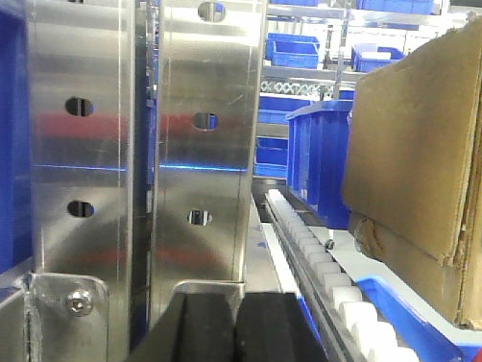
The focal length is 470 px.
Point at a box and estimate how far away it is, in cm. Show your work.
Position in the image: (445, 195)
Edge pixels: (443, 36), (443, 315)
Span in the image = 315 - 36 = 279 px
True span ≈ 19.5 cm
Depth = focal length · true span / span in the image = 470 · 19.5 / 279 = 32.8 cm
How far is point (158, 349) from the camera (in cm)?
9.3
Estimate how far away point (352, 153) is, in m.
0.586
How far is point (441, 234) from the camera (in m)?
0.324
